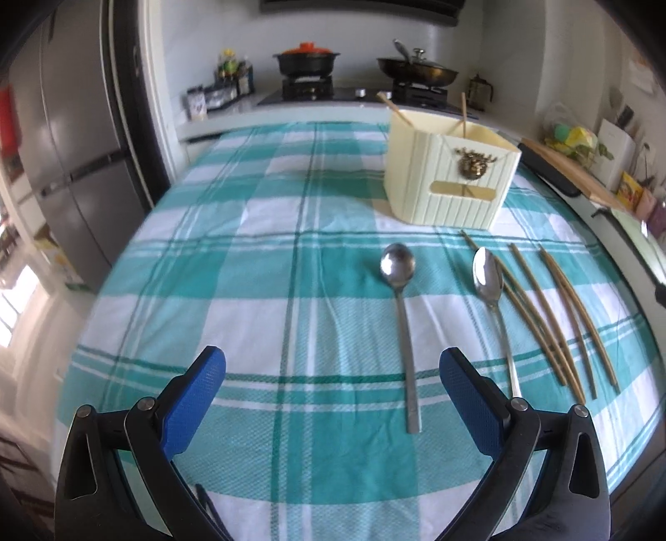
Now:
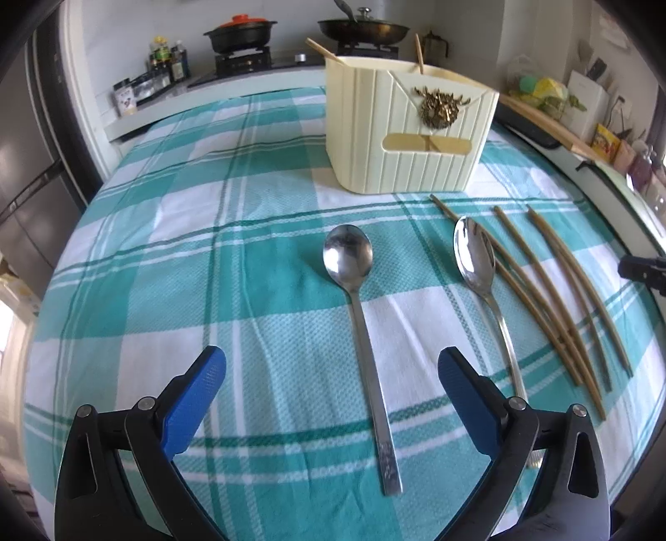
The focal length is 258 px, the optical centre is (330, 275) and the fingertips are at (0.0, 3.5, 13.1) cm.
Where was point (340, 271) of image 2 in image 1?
[391, 274]
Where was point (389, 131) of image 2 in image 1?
[435, 179]
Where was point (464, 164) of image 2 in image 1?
[489, 208]
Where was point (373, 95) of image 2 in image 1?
[426, 152]
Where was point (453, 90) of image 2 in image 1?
[484, 151]
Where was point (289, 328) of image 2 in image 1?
[353, 307]
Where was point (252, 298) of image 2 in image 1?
[326, 284]
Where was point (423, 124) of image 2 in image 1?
[460, 175]
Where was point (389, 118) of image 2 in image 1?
[436, 169]
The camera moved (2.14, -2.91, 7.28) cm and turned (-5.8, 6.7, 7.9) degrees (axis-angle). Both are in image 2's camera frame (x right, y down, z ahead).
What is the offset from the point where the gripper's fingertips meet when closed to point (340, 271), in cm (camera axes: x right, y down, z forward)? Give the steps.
Same point in image 1: (391, 274)
Lens distortion: small
Corrected for the turn = (391, 274) rotated by (5.8, -6.7, -7.9) degrees = (358, 242)
Disparity in y = 242 − 271 = -29 px
Pixels from centre = 242 − 275 = -33 px
Depth = (focal length × move down − pixels from centre × move ahead) / disparity = (258 × (-2.91) − (-33) × 7.28) / (-29) = (-750.78 − (-240.24)) / (-29) = -510.54 / (-29) = 17.6 cm
Right of the camera = (x − centre x) × depth / focal length = (340 − 330) × 17.6 / 258 = 0.7 cm
Down from the camera = (y − centre y) × depth / focal length = (271 − 275) × 17.6 / 258 = -0.3 cm
From the fingertips = (right, down, depth) − fingertips = (0.7, -0.3, 17.6) − (0.0, 3.5, 13.1) = (0.7, -3.8, 4.5) cm
Between the fingers? no
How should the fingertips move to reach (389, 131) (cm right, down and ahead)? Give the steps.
Same point in image 1: (435, 179)
Lens distortion: too large to triangulate
Depth by eye ≈ 19.1 cm
Right of the camera ≈ 5.0 cm
Down from the camera ≈ -12.3 cm
From the fingertips = (right, down, depth) − fingertips = (5.0, -12.3, 19.1) − (0.0, 3.5, 13.1) = (5.0, -15.8, 6.0) cm
Between the fingers? no
